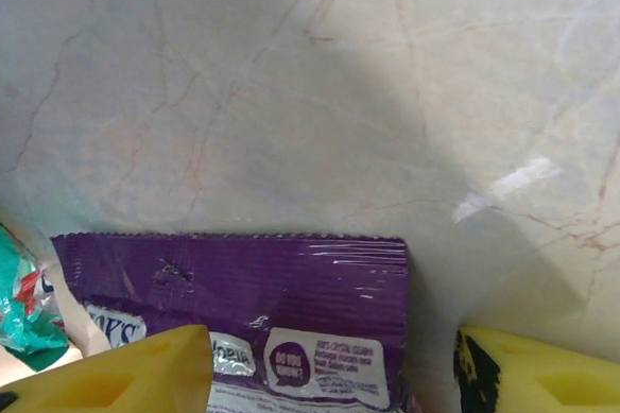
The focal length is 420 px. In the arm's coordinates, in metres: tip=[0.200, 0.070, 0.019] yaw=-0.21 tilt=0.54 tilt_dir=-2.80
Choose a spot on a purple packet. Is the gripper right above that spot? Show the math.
Purple packet: at (304, 312)
Where the gripper would land: (333, 346)
Error right in the image ≈ -0.007 m
Error up in the image ≈ 0.008 m
Image right, in the arm's axes = (cos(yaw), sin(yaw)) = (cos(-0.21), sin(-0.21)) = (0.978, -0.208)
Image up, in the arm's axes = (-sin(yaw), cos(yaw)) = (0.208, 0.978)
Move = error right × image right + error up × image up = -0.007 × (0.978, -0.208) + 0.008 × (0.208, 0.978) = (-0.005, 0.009) m
Target = tip + move = (0.200, 0.070) + (-0.005, 0.009) = (0.195, 0.079) m
Distance to move = √((-0.005)² + 0.009²) = 0.010 m
Lined up (within 0.02 m)? 0.010 < 0.02, so yes
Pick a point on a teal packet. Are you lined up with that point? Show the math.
Teal packet: at (28, 326)
Where the gripper would land: (333, 346)
Error right in the image ≈ -0.164 m
Error up in the image ≈ -0.097 m (as if seen from straight overhead; perspective puts the point's pixel above the landing spot)
Image right, in the arm's axes = (cos(yaw), sin(yaw)) = (cos(-0.21), sin(-0.21)) = (0.978, -0.208)
Image up, in the arm's axes = (-sin(yaw), cos(yaw)) = (0.208, 0.978)
Move = error right × image right + error up × image up = -0.164 × (0.978, -0.208) + (-0.097) × (0.208, 0.978) = (-0.181, -0.061) m
Target = tip + move = (0.200, 0.070) + (-0.181, -0.061) = (0.019, 0.009) m
Distance to move = √((-0.181)² + (-0.061)²) = 0.191 m
Lined up (within 0.02 m)? 0.191 ≥ 0.02, so no
